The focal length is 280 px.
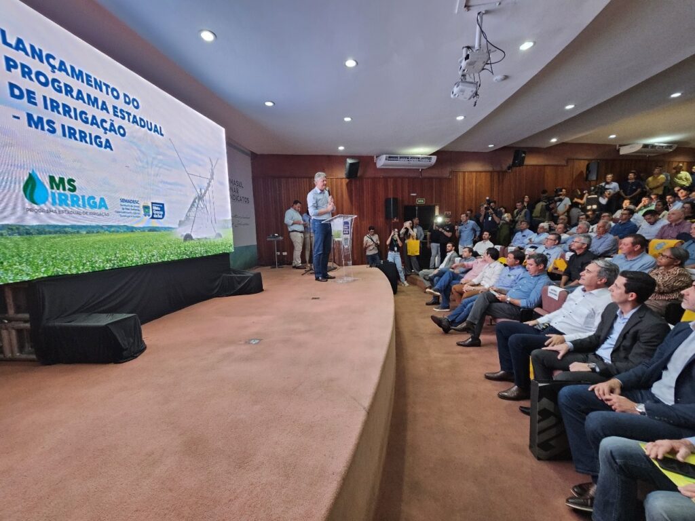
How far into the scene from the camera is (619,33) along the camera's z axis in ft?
10.5

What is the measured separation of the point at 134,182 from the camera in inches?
102

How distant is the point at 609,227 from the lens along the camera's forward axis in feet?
15.1

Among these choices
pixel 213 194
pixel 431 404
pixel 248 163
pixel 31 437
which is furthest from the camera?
pixel 248 163

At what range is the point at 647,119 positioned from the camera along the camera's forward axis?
6793 mm

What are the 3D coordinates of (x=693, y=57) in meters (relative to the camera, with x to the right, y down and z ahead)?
(5.03, -2.95, 4.02)

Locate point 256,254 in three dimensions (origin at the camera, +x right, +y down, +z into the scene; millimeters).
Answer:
(-2501, -158, 7578)

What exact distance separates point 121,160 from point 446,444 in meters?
3.38

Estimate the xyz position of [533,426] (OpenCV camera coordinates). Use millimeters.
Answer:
(1076, 958, 1598)

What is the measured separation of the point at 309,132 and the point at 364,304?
172 inches

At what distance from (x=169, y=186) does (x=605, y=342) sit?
13.4 feet

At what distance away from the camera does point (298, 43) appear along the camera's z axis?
2979 mm

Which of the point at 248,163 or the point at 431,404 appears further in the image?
the point at 248,163

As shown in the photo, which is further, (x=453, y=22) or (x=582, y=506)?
(x=453, y=22)

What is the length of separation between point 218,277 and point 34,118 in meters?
2.41

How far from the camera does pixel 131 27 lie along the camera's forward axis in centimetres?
267

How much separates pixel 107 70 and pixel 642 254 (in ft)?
18.1

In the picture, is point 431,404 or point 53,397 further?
point 431,404

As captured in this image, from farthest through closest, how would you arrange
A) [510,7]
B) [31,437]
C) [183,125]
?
[183,125]
[510,7]
[31,437]

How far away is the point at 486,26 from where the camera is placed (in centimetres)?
281

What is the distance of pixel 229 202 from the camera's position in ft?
14.3

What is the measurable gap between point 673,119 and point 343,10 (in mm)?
9058

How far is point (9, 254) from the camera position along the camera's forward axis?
1.72 m
